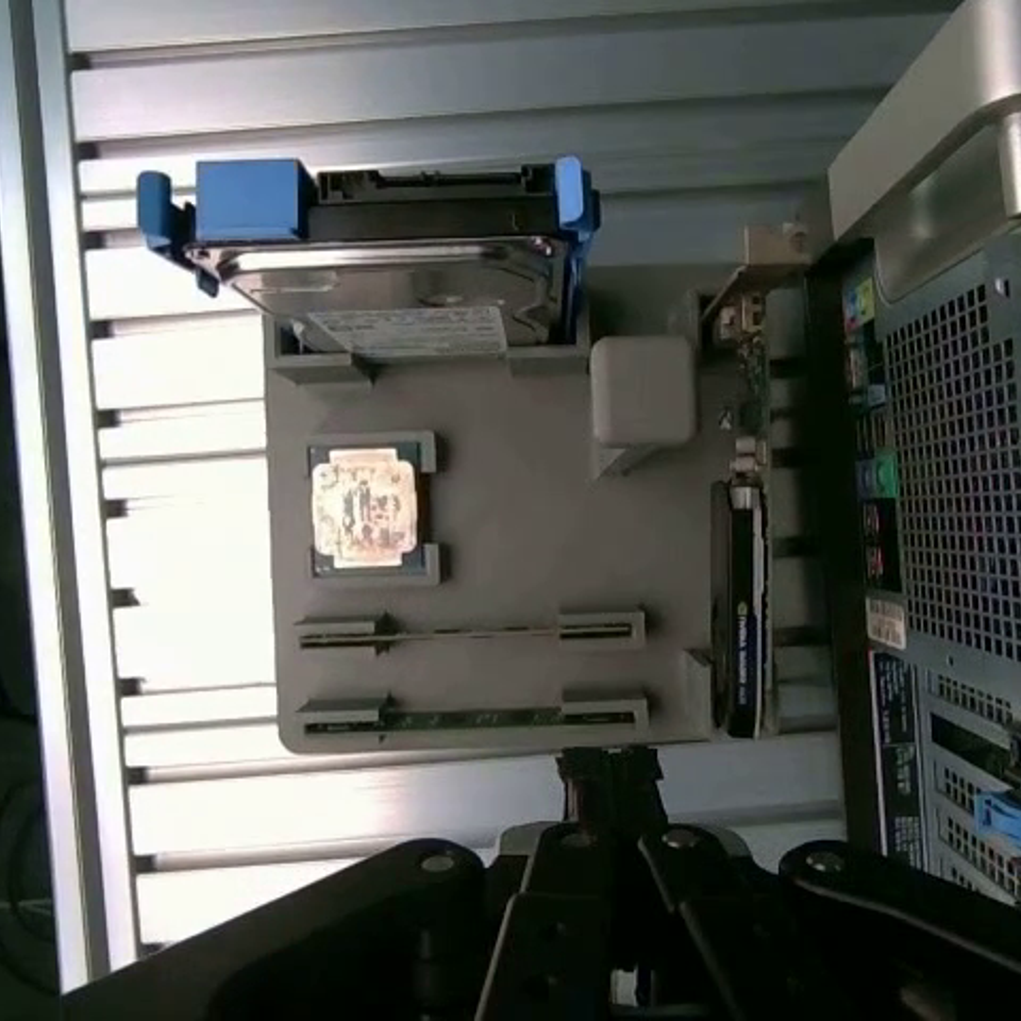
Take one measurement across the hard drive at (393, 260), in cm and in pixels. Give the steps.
Real size ≈ 11.1 cm
Edges: (180, 262), (584, 259)
Apparent size = √((584 - 180)² + (262 - 259)²) = 404 px
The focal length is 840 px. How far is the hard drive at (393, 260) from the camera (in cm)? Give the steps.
Depth = focal length × real size / apparent size = 840 × 11.1 / 404 = 23.1 cm
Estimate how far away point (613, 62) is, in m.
0.37
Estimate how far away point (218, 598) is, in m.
0.37
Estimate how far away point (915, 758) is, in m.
0.35
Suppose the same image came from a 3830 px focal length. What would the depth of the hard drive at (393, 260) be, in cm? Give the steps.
Depth = focal length × real size / apparent size = 3830 × 11.1 / 404 = 105.2 cm
